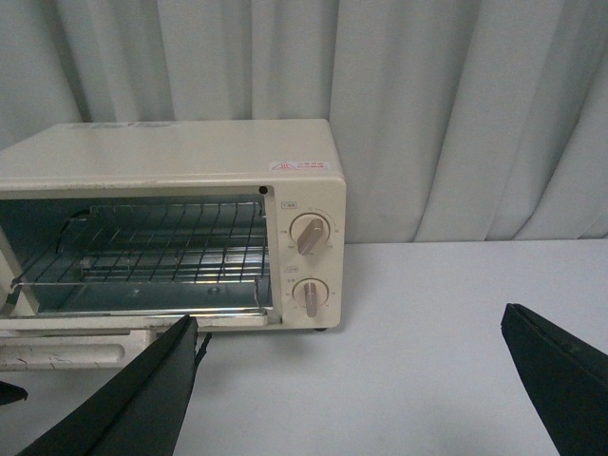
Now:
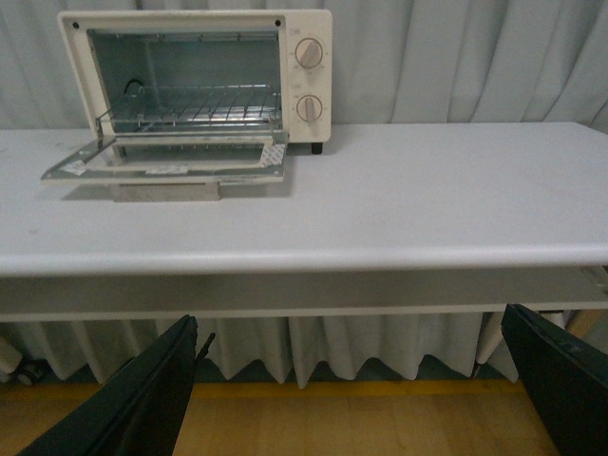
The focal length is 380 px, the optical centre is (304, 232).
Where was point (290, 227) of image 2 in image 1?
hidden
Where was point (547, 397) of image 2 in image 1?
on the gripper
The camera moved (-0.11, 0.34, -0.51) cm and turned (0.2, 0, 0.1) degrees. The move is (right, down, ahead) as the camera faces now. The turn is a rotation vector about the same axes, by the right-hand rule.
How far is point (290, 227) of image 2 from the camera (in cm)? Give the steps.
Same point in image 1: hidden, so can't triangulate
Depth by eye ≈ 44.3 cm
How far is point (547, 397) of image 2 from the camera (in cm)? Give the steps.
Same point in image 1: it moves with the camera, so can't triangulate
Depth by eye ≈ 8.4 cm
